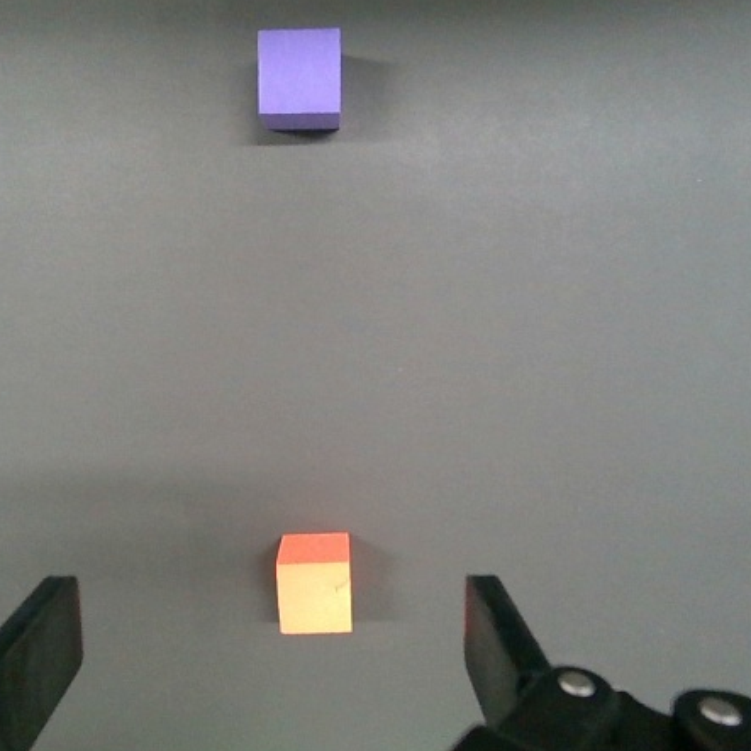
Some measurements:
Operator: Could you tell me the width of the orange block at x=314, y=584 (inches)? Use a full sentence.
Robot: The orange block at x=314, y=584 has a width of 2.5 in.
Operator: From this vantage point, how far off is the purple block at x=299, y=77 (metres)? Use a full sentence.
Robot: Seen from the camera, the purple block at x=299, y=77 lies at a depth of 0.489 m.
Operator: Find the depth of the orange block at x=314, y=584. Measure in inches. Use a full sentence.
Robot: In camera coordinates, the orange block at x=314, y=584 has a depth of 21.7 in.
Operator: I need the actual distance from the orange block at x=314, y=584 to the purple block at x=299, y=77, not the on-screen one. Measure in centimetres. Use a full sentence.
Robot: The real-world distance between the orange block at x=314, y=584 and the purple block at x=299, y=77 is approximately 40.4 cm.
